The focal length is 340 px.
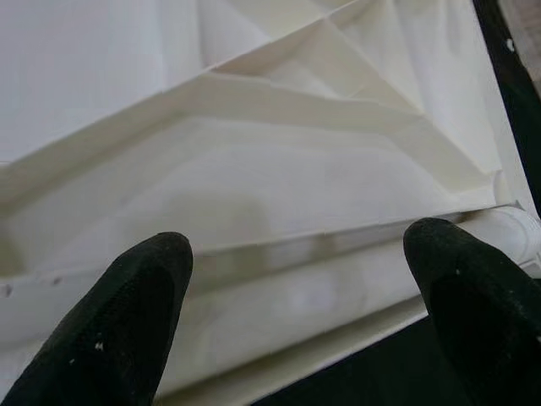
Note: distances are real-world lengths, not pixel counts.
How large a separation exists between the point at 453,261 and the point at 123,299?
71 millimetres

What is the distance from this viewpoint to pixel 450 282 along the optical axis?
77mm

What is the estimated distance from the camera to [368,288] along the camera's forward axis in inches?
6.65

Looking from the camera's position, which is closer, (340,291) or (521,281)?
(521,281)

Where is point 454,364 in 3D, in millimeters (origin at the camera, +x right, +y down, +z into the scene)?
(42, 38, 77)

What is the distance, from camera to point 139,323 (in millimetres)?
69

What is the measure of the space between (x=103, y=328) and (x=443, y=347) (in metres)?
0.08

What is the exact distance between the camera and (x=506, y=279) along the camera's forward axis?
0.07 meters

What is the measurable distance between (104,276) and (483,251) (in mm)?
83

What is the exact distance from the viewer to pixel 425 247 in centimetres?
8.9

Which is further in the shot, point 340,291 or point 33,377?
point 340,291

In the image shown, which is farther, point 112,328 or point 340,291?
point 340,291

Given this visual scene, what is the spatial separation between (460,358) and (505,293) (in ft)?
0.07

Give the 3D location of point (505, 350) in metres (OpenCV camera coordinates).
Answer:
(0.042, 0.027, 0.062)

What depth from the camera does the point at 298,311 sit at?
149 mm

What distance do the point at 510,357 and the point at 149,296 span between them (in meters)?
0.07

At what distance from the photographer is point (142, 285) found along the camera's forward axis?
0.07 metres

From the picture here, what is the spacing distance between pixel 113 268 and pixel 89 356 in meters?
0.02

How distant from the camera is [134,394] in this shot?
0.221ft

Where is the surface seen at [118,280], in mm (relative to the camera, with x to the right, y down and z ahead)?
(-31, 17, 70)

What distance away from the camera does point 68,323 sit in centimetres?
6.3
